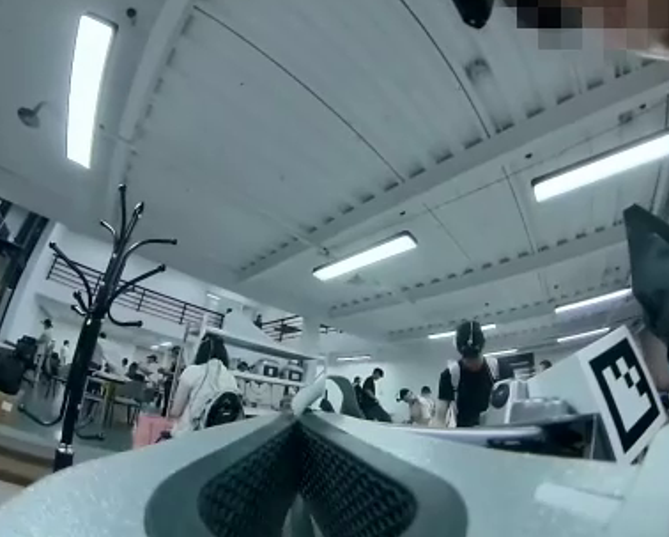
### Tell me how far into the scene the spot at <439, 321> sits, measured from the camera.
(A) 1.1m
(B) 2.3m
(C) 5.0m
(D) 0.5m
(C) 5.0m

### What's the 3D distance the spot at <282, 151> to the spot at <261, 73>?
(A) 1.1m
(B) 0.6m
(B) 0.6m

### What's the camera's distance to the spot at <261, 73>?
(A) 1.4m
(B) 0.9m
(A) 1.4m

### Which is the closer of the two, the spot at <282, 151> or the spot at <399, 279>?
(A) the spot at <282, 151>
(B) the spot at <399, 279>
(A) the spot at <282, 151>

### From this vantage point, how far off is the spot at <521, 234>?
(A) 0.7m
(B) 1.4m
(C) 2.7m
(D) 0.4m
(C) 2.7m

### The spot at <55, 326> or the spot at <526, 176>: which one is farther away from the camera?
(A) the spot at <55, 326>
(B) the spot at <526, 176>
(A) the spot at <55, 326>

